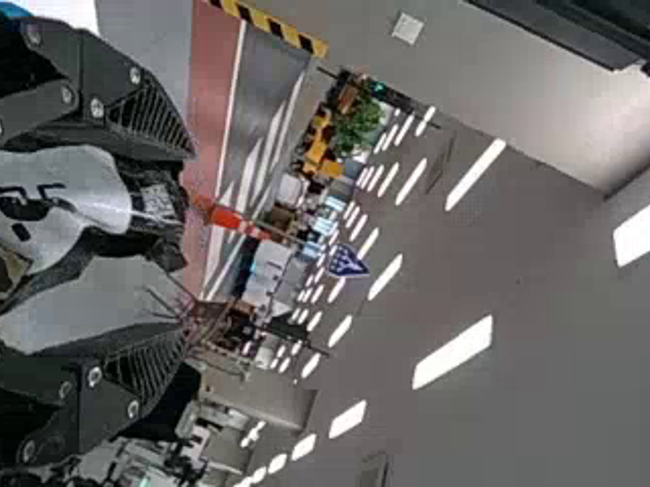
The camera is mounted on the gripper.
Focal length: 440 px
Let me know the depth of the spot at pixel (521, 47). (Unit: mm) 2101 mm.
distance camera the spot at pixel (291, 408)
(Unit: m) 7.797 m.
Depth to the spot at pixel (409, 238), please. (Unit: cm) 641.2 cm.
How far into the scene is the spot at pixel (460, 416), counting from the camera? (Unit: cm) 309.3 cm.
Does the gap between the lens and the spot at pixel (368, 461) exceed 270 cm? Yes.
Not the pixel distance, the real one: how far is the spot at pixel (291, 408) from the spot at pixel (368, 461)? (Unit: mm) 3821 mm.
